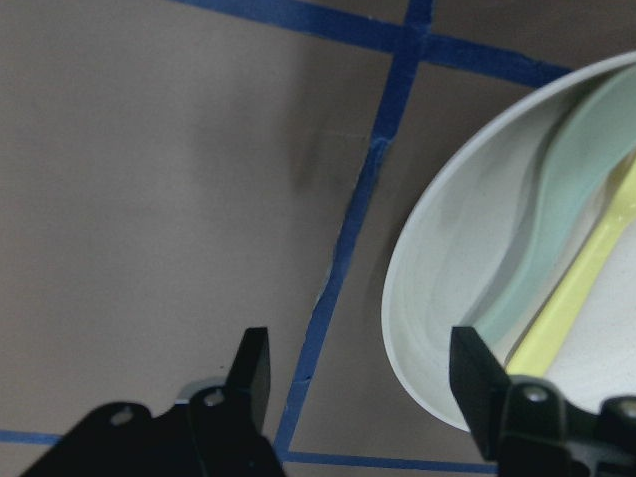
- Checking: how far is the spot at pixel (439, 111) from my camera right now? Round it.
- ~18 cm
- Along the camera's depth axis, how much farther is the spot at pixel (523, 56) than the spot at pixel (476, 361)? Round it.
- ~5 cm
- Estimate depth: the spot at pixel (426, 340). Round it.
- ~24 cm
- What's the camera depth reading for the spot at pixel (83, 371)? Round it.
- ~23 cm
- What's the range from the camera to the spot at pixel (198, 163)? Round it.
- ~18 cm
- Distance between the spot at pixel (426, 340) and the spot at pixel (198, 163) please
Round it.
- ~14 cm
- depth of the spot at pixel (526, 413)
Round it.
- ~10 cm
